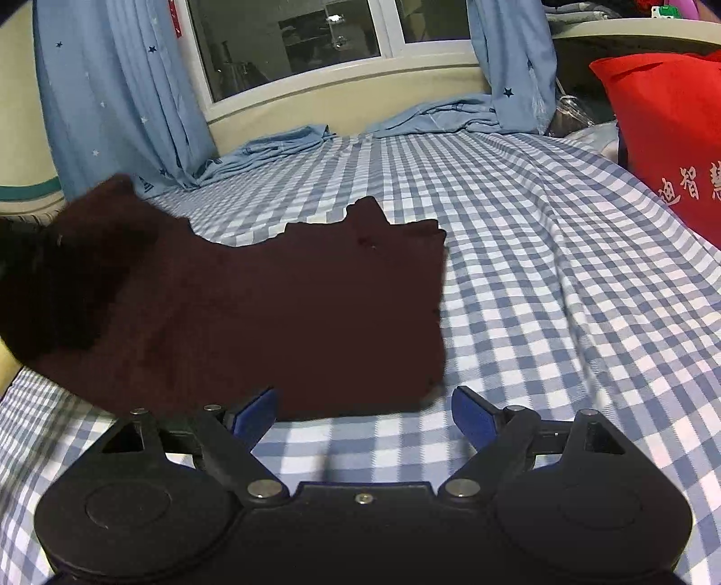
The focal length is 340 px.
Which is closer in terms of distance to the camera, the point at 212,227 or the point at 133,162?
the point at 212,227

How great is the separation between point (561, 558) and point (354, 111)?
1358 mm

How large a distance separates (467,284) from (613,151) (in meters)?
0.593

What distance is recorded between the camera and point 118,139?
1042 millimetres

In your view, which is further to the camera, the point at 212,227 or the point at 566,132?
the point at 566,132

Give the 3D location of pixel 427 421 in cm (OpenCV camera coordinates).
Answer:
(4.0, 7.2, 20.9)

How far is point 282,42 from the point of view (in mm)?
1039

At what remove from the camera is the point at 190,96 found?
96.7 cm

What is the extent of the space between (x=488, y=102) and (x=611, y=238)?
85.0cm

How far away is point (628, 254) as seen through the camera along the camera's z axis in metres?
0.298

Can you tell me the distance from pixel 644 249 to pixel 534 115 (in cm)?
73.2

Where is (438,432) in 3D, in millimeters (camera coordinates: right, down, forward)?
(46, 77, 201)

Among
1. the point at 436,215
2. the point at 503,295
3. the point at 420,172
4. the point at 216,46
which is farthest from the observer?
the point at 216,46

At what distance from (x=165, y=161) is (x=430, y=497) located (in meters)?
1.439

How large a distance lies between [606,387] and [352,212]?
352 millimetres

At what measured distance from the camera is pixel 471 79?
3.314 ft

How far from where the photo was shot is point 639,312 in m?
0.232

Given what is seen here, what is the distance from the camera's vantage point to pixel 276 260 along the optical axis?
41.6 centimetres

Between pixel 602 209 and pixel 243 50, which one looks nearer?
pixel 602 209

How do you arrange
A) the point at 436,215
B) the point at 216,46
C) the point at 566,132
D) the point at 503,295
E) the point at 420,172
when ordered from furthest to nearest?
the point at 216,46 > the point at 566,132 > the point at 420,172 > the point at 436,215 > the point at 503,295

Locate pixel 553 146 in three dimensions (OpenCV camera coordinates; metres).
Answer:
(0.444, -0.387, 0.637)

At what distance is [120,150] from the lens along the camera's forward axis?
1087 millimetres

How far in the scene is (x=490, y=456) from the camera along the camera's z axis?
0.219ft
